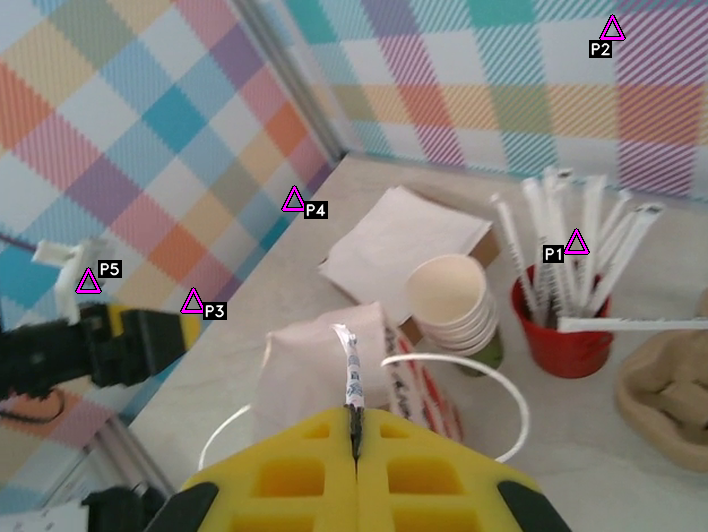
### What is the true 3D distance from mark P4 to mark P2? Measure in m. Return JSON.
{"answer_m": 0.688}

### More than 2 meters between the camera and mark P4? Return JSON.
{"answer": false}

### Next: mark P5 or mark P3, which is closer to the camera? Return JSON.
{"answer": "mark P5"}

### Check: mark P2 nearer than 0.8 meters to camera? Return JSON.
{"answer": true}

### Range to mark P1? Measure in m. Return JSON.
{"answer_m": 0.633}

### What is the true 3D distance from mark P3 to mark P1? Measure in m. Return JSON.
{"answer_m": 0.706}

